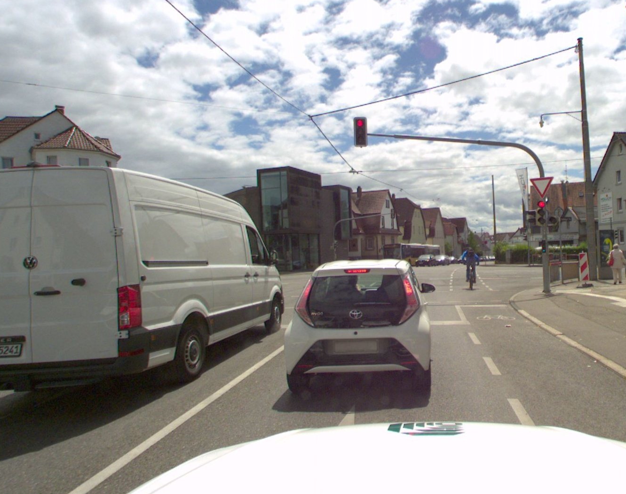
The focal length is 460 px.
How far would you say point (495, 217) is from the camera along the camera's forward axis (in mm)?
54136

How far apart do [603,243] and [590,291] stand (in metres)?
10.5

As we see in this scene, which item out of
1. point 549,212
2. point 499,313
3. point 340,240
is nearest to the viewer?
point 499,313

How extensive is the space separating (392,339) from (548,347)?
335 centimetres

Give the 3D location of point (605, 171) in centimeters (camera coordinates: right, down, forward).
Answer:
(3009, -796, 4249)

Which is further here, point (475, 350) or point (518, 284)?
point (518, 284)

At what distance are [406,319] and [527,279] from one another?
21.4 m

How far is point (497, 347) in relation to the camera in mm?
6811

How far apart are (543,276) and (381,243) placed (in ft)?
126

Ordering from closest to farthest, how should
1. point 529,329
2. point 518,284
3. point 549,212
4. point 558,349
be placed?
point 558,349, point 529,329, point 518,284, point 549,212

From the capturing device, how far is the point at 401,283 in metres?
5.18

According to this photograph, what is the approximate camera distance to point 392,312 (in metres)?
4.84

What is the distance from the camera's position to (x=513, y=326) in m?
8.74

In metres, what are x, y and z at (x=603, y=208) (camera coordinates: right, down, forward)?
(30.24, -4.13, 43.09)

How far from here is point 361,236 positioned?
62239mm

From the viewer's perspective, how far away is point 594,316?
8656 mm

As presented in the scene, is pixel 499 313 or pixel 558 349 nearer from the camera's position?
pixel 558 349

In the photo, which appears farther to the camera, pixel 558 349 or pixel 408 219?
pixel 408 219

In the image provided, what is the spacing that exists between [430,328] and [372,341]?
641 millimetres

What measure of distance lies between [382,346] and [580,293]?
10.8 m

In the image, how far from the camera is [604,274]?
69.7 ft

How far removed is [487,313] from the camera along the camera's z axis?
424 inches

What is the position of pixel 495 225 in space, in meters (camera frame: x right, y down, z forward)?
(22.49, -2.67, 53.95)
